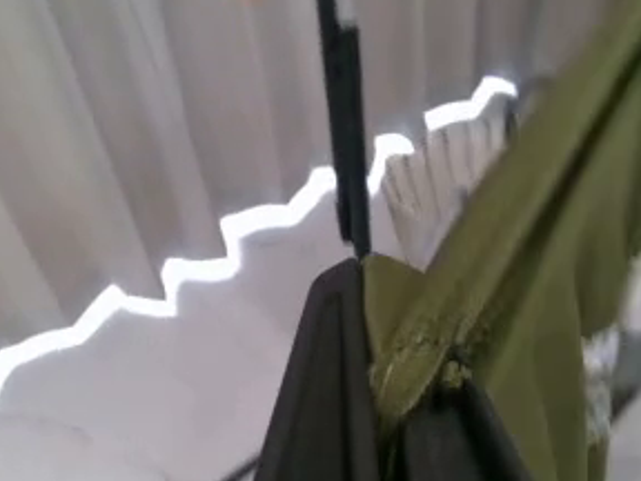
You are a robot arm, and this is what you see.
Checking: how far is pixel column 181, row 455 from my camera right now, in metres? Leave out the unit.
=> 1.289
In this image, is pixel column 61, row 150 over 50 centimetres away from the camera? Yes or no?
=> Yes
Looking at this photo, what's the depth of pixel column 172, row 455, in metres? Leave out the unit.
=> 1.291
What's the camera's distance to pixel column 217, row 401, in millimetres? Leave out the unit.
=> 1369
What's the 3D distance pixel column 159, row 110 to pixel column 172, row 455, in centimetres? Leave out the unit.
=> 65.9
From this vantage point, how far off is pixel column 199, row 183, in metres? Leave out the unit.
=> 1.559
